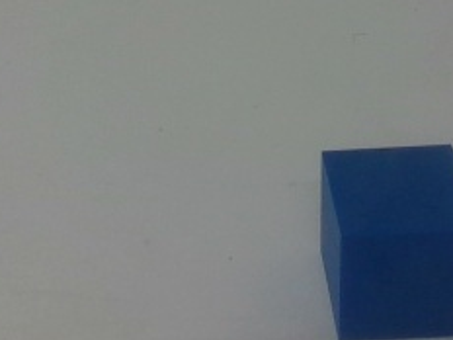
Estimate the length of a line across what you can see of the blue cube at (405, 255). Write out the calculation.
True size ≈ 6.8 cm
Edge pixels: (401, 146), (409, 338)
Size in pixels = √((409 − 401)² + (338 − 146)²) = 192 px
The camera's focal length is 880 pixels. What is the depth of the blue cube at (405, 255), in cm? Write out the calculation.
Distance from the camera = focal length × true size / size in pixels = 880 × 6.8 / 192 = 31.2 cm
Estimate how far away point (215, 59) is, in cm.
51.4
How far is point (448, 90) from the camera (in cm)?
46.9
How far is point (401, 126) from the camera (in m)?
0.44
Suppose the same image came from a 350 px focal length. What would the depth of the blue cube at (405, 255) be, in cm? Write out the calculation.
Distance from the camera = focal length × true size / size in pixels = 350 × 6.8 / 192 = 12.4 cm
